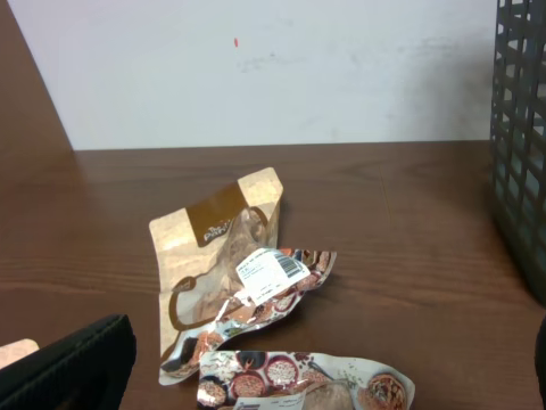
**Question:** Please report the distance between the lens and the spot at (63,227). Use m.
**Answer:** 0.498 m

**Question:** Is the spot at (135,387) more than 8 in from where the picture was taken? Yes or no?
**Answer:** yes

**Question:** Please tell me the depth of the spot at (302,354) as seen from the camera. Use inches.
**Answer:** 9.4 in

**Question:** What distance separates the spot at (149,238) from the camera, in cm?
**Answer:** 44.9 cm

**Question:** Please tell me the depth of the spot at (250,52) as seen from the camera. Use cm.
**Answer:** 57.3 cm

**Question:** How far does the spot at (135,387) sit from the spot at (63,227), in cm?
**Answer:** 29.3 cm

